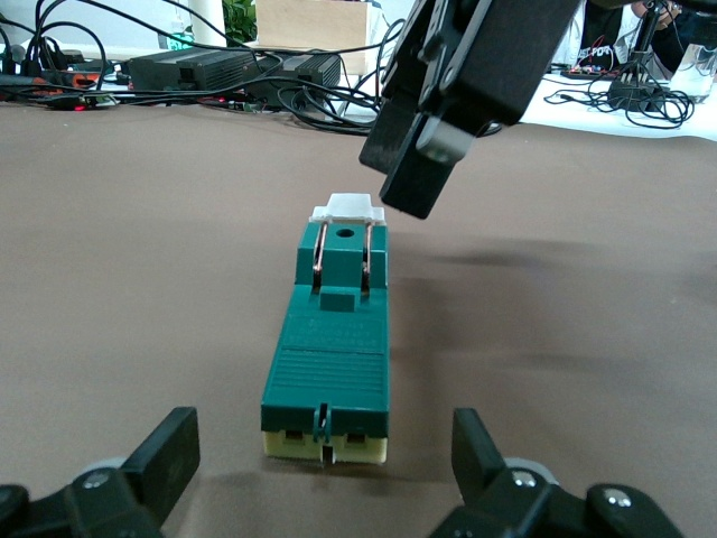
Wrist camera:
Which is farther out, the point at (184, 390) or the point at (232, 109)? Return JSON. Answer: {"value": "point at (232, 109)"}
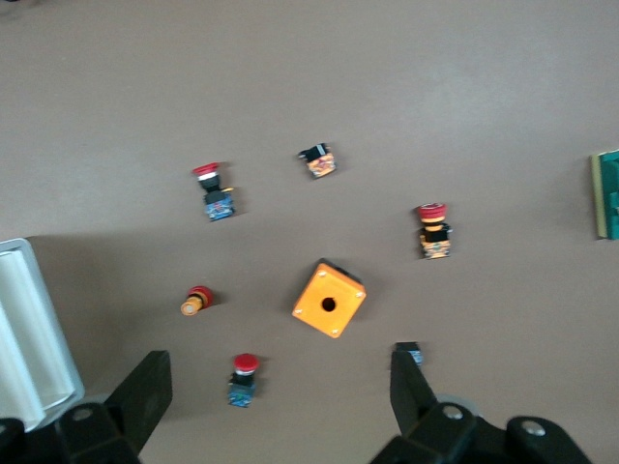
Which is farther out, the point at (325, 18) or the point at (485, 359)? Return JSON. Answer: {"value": "point at (485, 359)"}
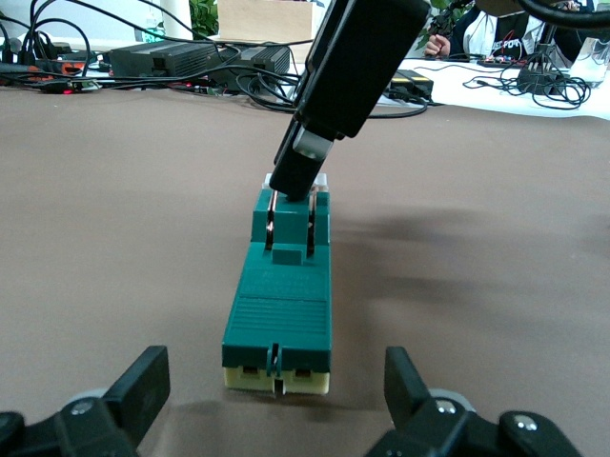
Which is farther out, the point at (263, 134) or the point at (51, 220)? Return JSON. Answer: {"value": "point at (263, 134)"}
